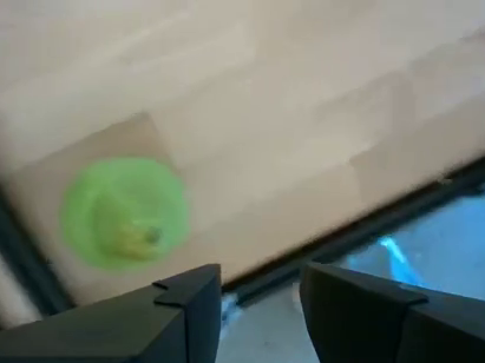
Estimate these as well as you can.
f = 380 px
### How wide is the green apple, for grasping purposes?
0.092 m

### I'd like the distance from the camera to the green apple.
0.278 m

